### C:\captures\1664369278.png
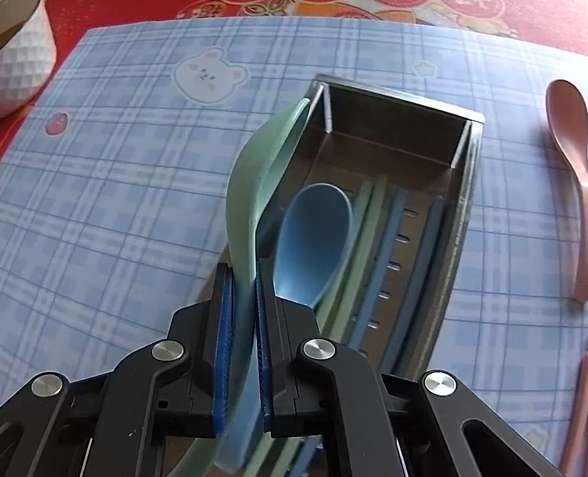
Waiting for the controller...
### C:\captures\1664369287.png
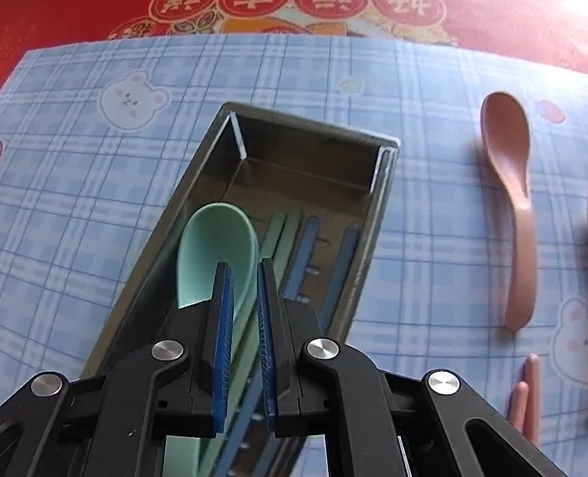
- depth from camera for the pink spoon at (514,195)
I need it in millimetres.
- roughly 194 mm
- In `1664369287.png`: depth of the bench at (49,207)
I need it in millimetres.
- roughly 223 mm
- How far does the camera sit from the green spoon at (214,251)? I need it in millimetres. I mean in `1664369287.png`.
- roughly 184 mm
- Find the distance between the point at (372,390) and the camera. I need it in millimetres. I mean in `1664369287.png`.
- roughly 72 mm
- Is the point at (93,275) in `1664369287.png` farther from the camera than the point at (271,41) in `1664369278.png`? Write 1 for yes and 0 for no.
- 0
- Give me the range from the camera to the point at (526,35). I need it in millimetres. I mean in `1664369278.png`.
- roughly 257 mm
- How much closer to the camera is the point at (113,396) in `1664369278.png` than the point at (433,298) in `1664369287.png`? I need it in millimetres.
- 127 mm
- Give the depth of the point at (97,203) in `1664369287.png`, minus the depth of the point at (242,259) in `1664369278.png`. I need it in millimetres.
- 109 mm
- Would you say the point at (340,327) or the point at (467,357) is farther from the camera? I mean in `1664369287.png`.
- the point at (467,357)
